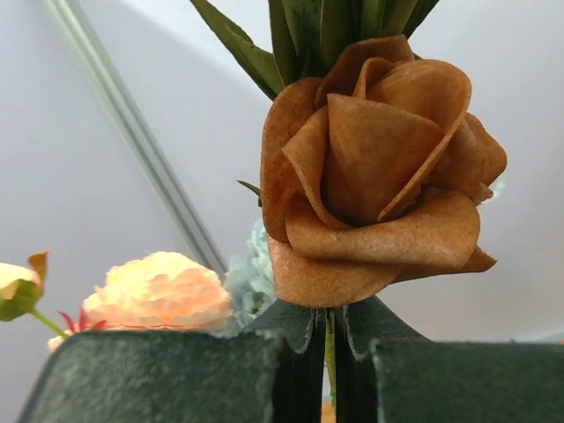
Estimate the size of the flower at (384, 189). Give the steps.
Real size ≈ 5.1 cm
Endpoints: (360, 41), (400, 280)
Apparent size = √((400 − 360)² + (280 − 41)²) = 242 px
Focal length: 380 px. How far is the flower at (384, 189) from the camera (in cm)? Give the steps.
Depth = focal length × real size / apparent size = 380 × 5.1 / 242 = 8.0 cm
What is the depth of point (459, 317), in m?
0.675
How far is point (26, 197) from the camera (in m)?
0.544
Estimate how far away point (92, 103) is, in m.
0.586
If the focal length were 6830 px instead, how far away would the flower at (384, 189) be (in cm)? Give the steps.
Depth = focal length × real size / apparent size = 6830 × 5.1 / 242 = 143.9 cm
